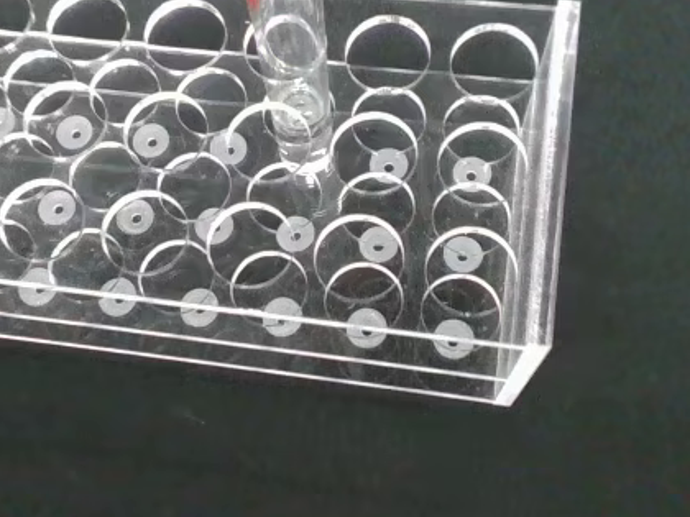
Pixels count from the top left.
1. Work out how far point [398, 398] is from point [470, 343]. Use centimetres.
Approx. 2.5 cm.
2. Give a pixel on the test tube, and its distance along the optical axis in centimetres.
[278, 18], 21.6 cm
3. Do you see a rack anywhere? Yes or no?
Yes.
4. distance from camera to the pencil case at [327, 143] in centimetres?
The camera can't see the pencil case from here.
